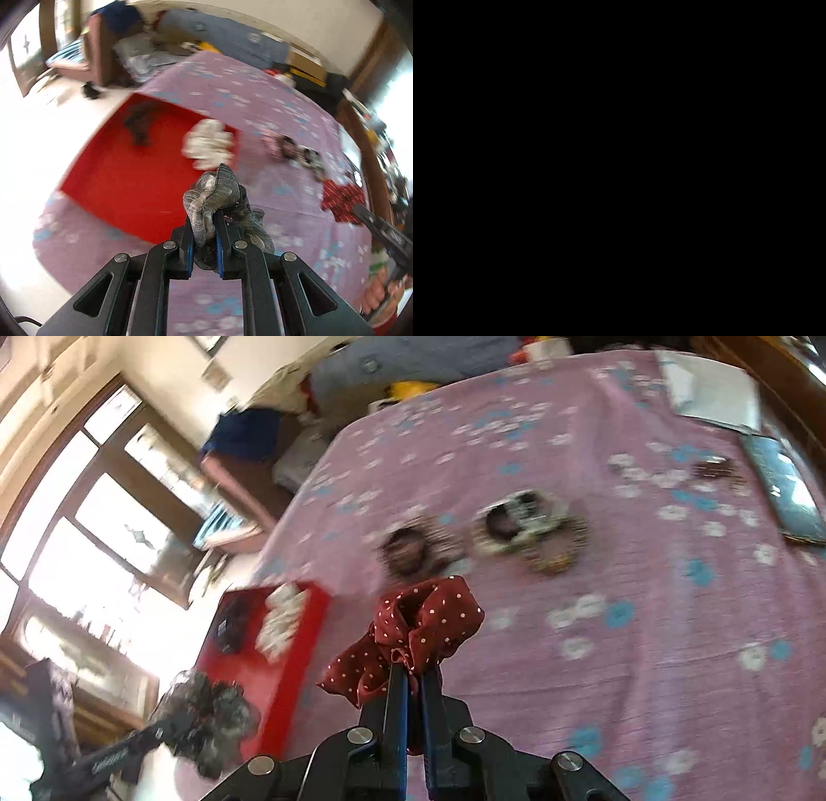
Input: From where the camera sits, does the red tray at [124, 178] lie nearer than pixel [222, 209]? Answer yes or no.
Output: No.
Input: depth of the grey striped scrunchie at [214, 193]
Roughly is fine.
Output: 11 cm.
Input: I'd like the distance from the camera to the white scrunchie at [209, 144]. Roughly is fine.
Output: 26 cm.
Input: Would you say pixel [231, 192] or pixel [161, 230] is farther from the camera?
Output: Pixel [161, 230].
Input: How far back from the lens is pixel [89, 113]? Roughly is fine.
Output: 117 cm.
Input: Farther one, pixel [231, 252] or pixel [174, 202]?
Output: Pixel [174, 202].
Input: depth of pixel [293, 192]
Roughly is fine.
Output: 30 cm.
